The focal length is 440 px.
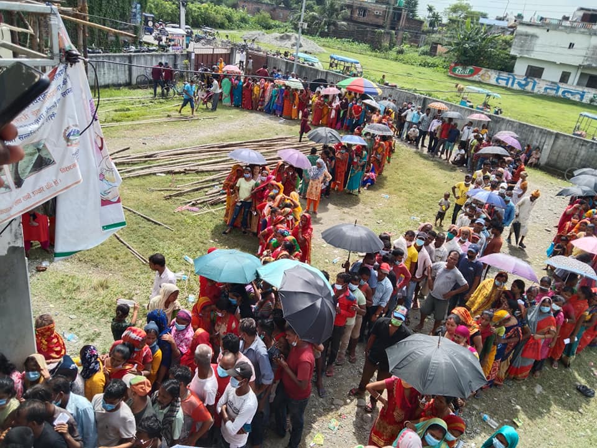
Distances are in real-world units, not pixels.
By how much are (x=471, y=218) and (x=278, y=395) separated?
6036mm

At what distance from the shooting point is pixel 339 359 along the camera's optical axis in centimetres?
663

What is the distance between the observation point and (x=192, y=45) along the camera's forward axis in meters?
32.0

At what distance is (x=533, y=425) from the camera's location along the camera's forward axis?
241 inches

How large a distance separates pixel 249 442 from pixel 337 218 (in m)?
7.69

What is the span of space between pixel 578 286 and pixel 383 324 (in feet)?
13.6

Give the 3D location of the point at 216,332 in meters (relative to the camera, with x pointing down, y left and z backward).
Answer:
(1.29, 0.97, -5.28)

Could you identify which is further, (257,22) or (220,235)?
(257,22)

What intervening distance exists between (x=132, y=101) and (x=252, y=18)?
57078 mm

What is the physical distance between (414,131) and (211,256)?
1555 centimetres

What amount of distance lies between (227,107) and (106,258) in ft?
47.5

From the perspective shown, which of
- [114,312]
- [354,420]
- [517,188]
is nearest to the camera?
[354,420]

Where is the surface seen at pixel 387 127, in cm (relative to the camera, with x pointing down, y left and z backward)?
(-318, -292, -1460)

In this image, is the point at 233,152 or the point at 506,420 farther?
the point at 233,152

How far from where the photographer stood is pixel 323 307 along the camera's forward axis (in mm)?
5090

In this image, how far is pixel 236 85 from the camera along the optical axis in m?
21.3

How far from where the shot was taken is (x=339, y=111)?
2003 cm

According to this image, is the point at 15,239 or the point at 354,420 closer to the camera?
the point at 15,239

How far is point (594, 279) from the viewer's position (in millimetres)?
7312

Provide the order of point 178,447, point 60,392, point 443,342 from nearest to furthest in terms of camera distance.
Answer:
point 178,447 < point 60,392 < point 443,342

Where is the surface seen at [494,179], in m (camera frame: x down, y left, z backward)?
(-1.14, -5.00, -11.34)

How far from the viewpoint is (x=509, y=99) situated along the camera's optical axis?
36.8 meters

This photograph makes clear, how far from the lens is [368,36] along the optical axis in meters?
66.0
